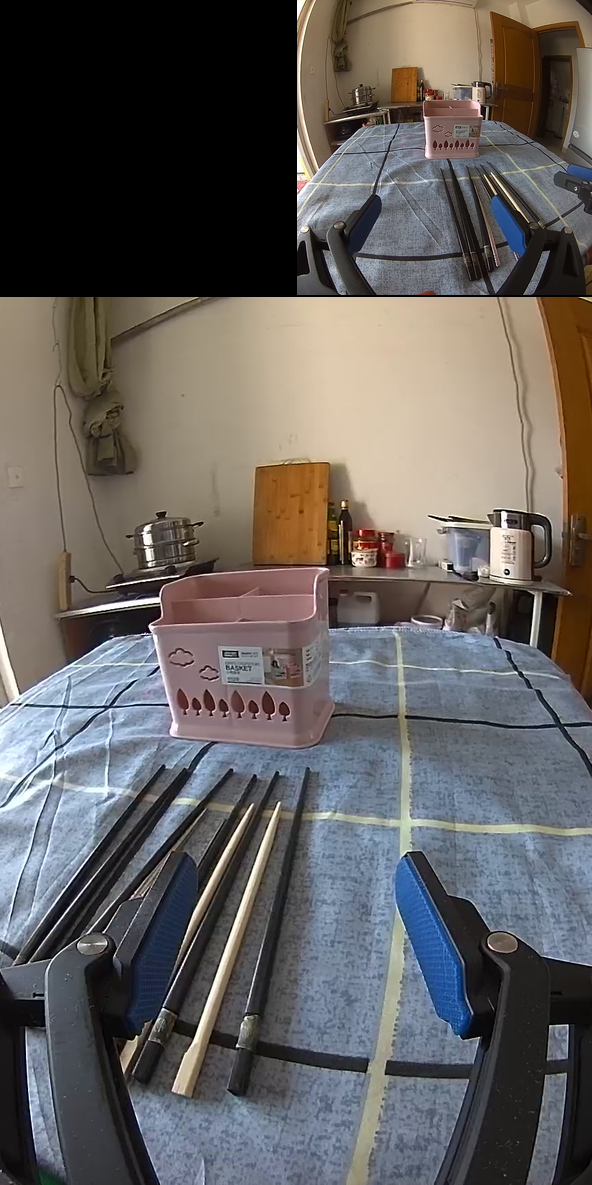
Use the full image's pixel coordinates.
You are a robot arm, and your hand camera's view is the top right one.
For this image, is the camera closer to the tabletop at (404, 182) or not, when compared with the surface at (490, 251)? no
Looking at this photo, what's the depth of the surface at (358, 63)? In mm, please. 1265 mm
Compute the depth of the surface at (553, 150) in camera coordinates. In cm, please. 215.9 cm
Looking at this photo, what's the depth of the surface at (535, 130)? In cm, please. 176.3 cm
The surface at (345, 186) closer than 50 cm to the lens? yes
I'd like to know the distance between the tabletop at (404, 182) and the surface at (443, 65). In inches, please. 65.4 in
